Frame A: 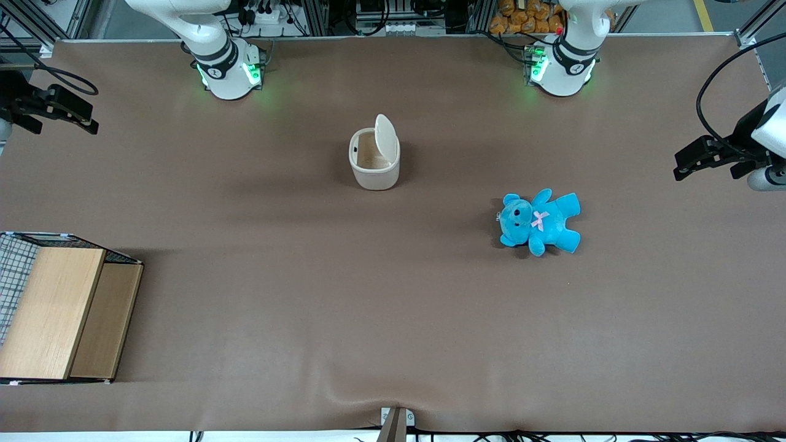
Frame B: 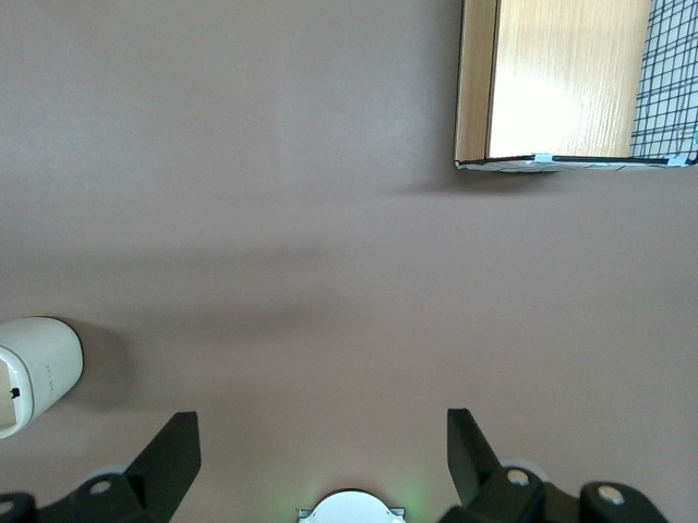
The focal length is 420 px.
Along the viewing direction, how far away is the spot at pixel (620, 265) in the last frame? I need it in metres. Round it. ~0.64 m
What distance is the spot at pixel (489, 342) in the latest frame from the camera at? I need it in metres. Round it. ~0.66 m
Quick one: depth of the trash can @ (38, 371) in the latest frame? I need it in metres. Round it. ~0.55 m
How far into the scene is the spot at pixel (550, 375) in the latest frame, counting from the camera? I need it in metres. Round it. ~0.68 m
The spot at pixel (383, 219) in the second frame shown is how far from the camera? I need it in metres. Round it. ~0.62 m
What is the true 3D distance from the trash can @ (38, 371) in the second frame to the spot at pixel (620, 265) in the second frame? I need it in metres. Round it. ~0.85 m
